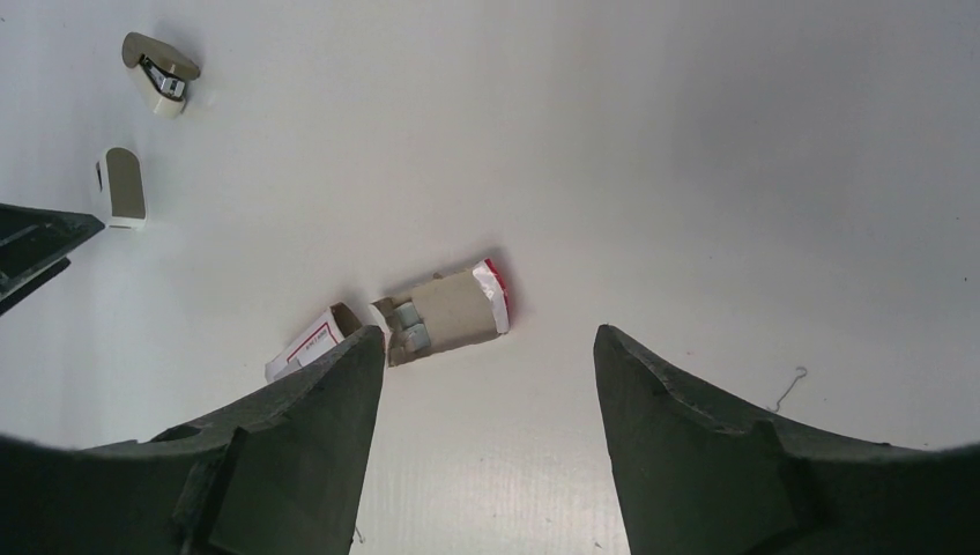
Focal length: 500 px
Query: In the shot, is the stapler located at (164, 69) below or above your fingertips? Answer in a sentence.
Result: In the shot, the stapler located at (164, 69) is above the fingertips.
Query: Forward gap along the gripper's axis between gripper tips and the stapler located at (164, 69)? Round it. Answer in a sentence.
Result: Only counting the approach direction, the stapler located at (164, 69) is forward of the fingertip plane by 10 in.
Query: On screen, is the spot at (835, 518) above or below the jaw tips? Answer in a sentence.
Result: The spot at (835, 518) appears below the jaw tips in the image.
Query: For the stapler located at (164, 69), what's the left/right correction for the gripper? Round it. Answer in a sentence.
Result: The left/right displacement of the stapler located at (164, 69) relative to the tool tip is 9 in to the left.
